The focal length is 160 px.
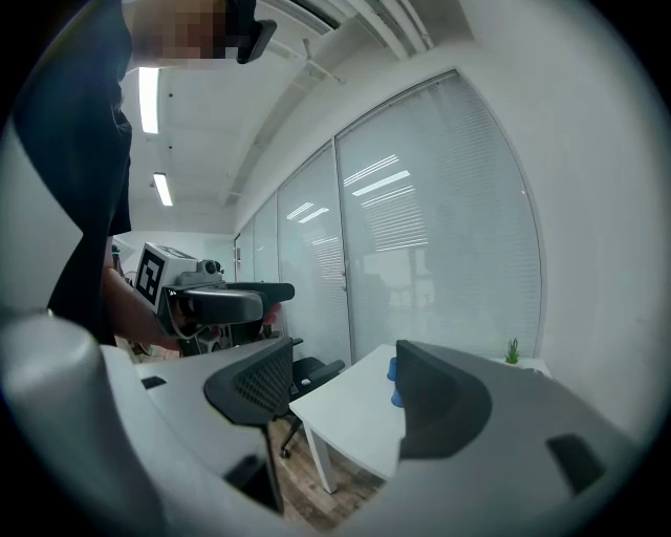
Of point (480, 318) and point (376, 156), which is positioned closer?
point (480, 318)

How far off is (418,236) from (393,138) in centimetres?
64.2

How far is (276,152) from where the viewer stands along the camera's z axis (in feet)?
6.516

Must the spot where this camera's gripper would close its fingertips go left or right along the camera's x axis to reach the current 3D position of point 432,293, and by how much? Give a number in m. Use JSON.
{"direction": "right", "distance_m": 0.458}

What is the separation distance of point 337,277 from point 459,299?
29.69 inches

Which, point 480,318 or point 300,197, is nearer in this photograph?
point 480,318

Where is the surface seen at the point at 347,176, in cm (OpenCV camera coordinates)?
(6.1, -62.4, 106.0)

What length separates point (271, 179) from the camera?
6.660 ft

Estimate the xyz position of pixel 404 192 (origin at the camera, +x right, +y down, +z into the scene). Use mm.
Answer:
(355, -383, 782)

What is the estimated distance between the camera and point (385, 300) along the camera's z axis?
86.3 cm

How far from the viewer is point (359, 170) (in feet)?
3.245

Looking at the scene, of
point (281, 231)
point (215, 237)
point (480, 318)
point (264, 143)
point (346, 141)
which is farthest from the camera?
point (215, 237)

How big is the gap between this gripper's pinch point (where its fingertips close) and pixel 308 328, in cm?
135.8

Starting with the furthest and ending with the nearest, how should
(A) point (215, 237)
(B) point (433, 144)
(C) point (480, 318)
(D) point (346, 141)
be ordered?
(A) point (215, 237), (D) point (346, 141), (B) point (433, 144), (C) point (480, 318)

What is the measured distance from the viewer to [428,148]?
2.186 feet

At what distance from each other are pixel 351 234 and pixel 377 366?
2.545 feet

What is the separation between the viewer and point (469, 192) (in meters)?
0.559

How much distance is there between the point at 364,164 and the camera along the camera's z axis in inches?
37.76

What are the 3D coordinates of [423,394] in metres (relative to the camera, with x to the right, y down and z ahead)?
(0.040, 0.063, 0.057)

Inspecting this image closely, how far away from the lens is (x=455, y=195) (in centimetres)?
60.3

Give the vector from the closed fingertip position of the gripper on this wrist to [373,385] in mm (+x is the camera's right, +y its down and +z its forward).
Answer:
(133, 395, 375)

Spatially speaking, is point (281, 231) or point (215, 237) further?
point (215, 237)

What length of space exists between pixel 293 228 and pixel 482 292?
5.127ft

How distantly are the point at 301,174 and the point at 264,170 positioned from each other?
1.300 m

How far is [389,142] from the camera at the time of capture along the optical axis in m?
0.822

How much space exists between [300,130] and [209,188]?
284.2 cm

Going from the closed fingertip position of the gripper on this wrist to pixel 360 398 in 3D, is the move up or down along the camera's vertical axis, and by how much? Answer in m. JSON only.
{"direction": "down", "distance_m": 0.393}
